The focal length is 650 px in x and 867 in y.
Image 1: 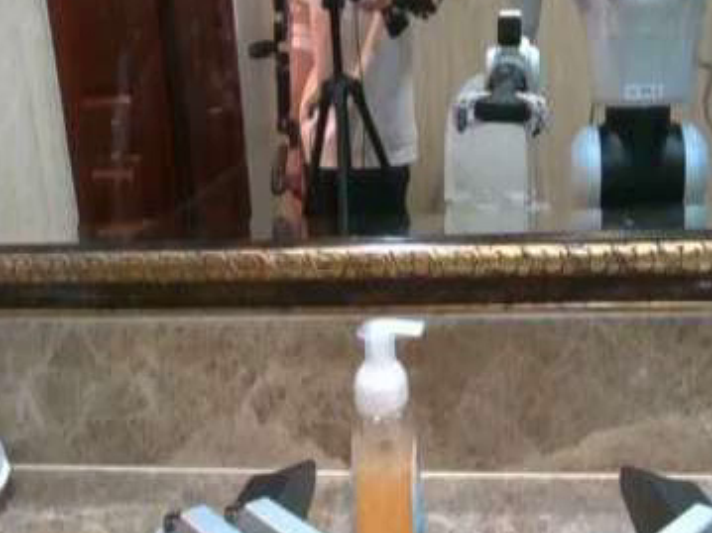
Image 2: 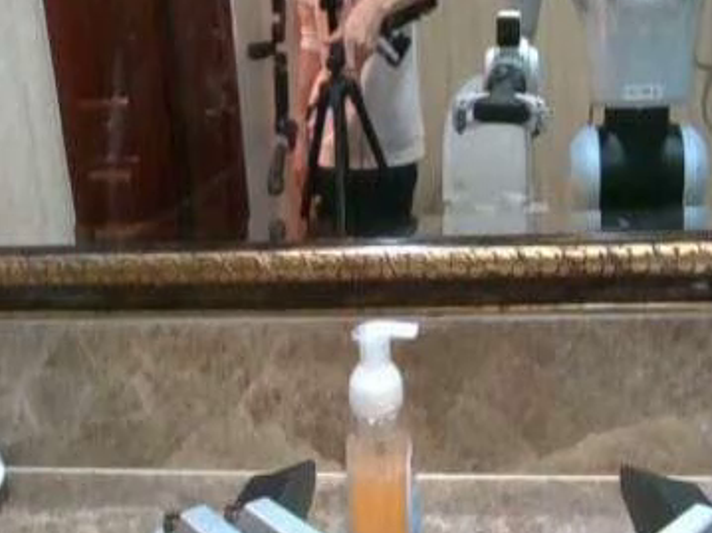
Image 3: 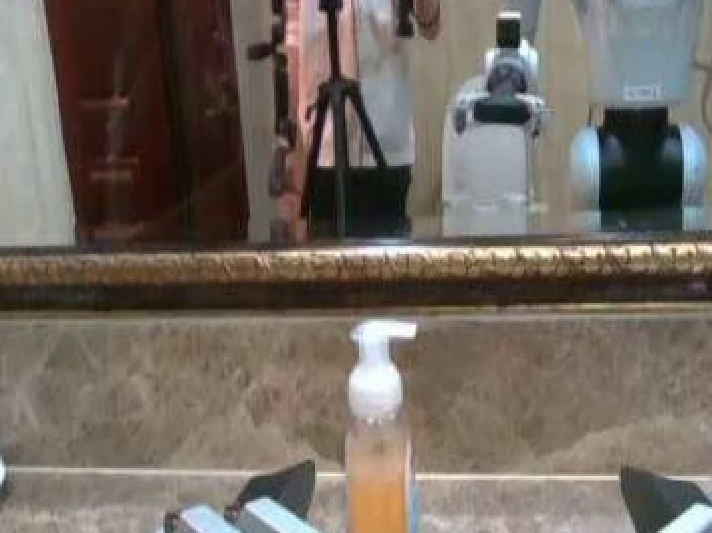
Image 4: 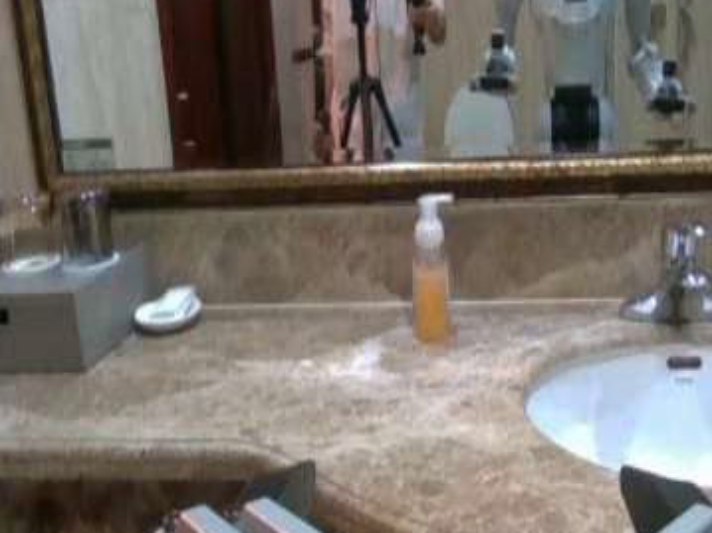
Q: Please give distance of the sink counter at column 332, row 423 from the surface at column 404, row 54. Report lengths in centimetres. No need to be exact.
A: 145
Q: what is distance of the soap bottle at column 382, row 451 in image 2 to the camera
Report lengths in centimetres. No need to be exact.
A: 48
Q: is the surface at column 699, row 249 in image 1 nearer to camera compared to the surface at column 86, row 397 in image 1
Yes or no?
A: Yes.
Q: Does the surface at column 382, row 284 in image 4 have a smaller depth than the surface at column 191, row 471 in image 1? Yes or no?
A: No.
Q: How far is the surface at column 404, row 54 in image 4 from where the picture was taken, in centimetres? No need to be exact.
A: 204
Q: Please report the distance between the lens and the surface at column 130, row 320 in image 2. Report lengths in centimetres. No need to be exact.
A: 64
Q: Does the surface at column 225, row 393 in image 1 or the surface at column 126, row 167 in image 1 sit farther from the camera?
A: surface at column 126, row 167 in image 1
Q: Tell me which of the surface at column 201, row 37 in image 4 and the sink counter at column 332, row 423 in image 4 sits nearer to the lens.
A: sink counter at column 332, row 423 in image 4
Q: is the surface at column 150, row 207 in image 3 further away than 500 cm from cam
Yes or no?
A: No.
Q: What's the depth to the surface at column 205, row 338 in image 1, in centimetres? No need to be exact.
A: 63
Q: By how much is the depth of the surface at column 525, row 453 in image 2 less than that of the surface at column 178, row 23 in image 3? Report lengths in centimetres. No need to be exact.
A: 139
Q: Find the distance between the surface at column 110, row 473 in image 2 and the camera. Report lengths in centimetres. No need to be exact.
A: 67
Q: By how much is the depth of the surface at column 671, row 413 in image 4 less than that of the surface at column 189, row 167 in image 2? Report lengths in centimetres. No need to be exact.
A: 131
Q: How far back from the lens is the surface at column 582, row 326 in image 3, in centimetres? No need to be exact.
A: 55
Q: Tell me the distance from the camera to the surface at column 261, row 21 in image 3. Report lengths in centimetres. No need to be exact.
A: 197
